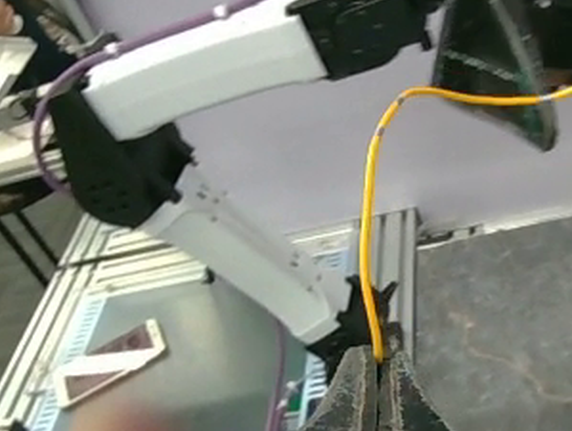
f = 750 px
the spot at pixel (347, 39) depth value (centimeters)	49
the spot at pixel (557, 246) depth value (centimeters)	87
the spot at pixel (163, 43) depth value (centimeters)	55
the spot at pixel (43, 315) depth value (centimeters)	116
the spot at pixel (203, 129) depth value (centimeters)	99
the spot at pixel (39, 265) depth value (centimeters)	208
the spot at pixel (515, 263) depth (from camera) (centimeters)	87
